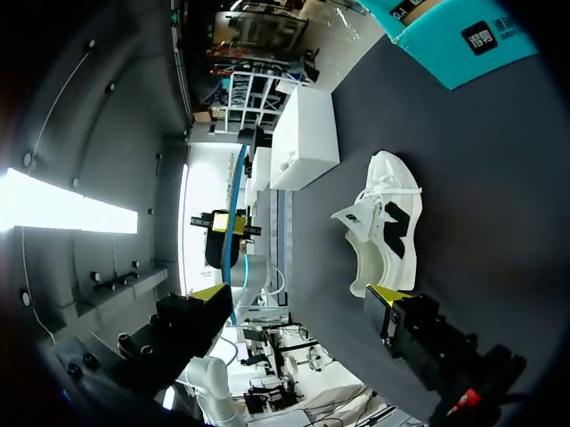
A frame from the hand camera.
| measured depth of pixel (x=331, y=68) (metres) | 2.021 |
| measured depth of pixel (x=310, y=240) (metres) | 0.772 |
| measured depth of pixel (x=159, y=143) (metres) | 3.686 |
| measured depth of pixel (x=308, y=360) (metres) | 2.227 |
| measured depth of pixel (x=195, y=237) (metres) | 4.195 |
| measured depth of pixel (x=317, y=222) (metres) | 0.712 |
